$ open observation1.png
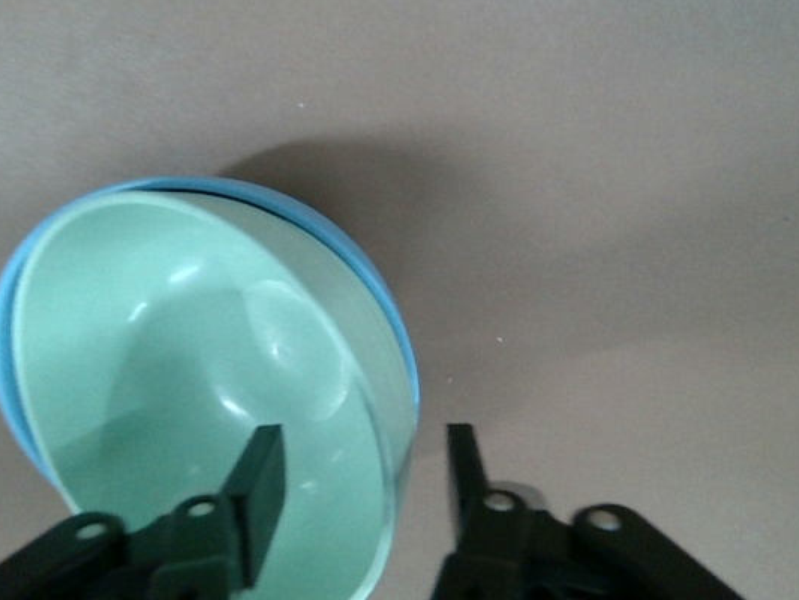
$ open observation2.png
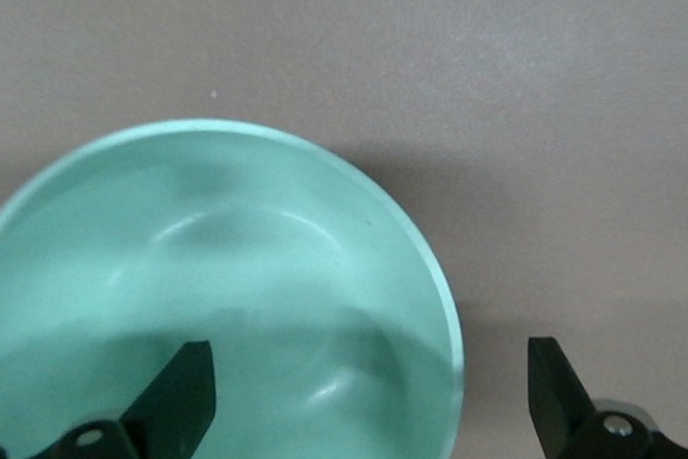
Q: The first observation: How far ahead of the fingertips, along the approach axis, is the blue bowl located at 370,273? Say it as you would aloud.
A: Five millimetres.
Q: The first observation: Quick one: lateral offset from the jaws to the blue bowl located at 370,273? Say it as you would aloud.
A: Right by two millimetres.
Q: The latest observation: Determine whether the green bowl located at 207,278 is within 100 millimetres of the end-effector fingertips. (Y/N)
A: Y.
